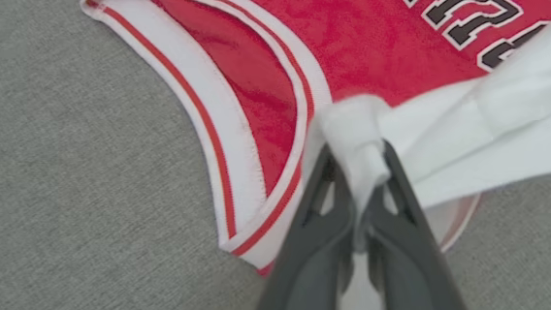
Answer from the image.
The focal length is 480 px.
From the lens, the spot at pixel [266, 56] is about 8.8 inches away.
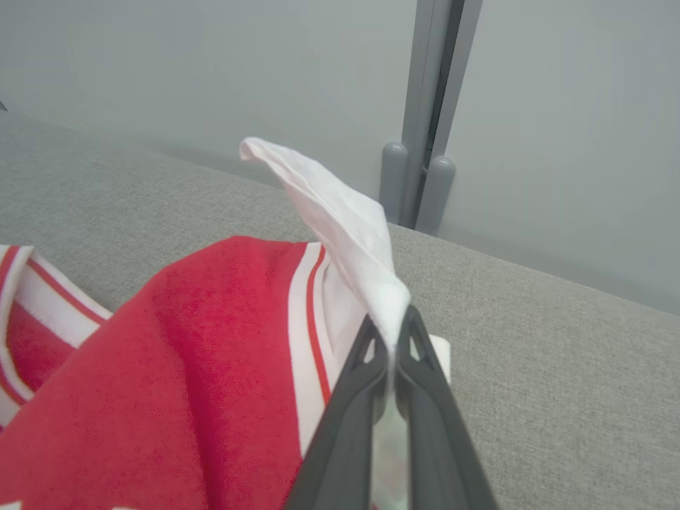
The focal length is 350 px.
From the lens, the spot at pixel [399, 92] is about 18.6 inches away.
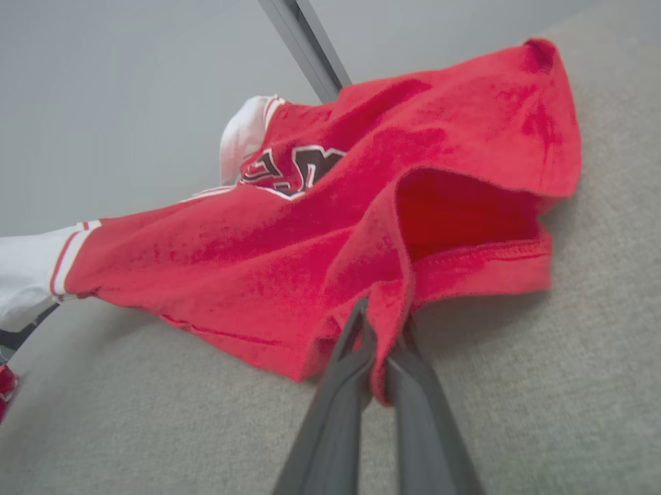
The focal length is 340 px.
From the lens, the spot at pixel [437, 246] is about 5.3 inches away.
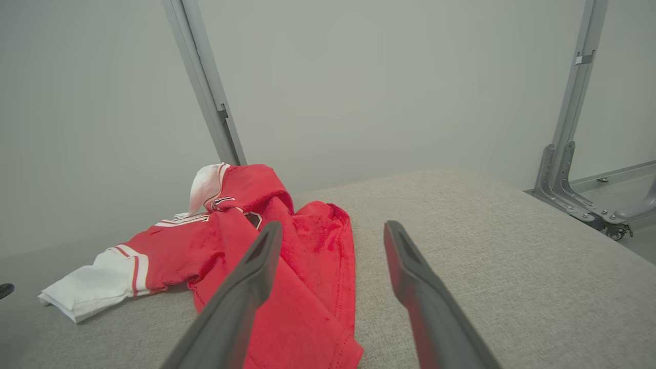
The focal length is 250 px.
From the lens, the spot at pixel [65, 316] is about 9.4 inches away.
